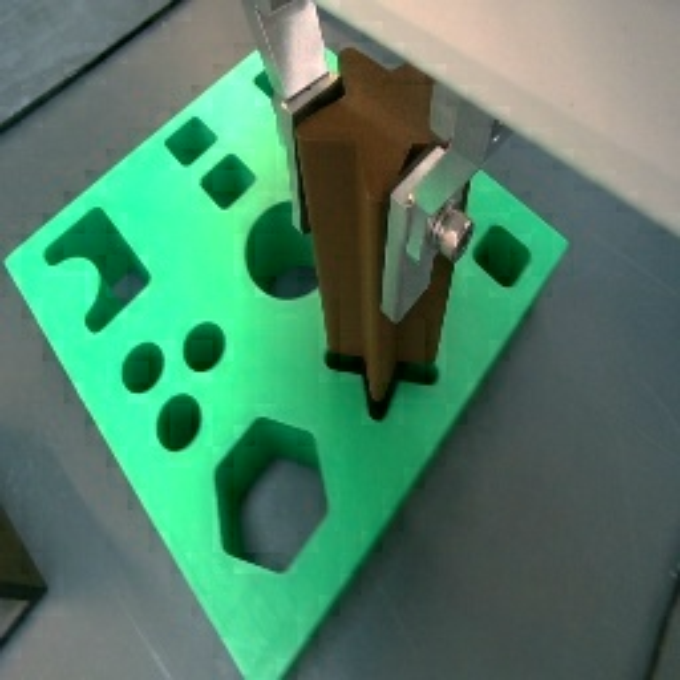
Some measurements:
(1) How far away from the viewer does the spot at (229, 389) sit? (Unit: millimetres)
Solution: 206mm
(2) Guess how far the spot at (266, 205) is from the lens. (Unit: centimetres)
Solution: 24.9cm
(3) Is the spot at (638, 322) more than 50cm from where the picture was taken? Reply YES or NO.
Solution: NO
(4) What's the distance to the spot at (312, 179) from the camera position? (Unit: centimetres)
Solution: 13.3cm
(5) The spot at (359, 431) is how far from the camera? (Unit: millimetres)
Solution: 197mm
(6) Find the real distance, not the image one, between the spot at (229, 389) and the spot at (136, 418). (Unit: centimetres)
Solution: 4.6cm
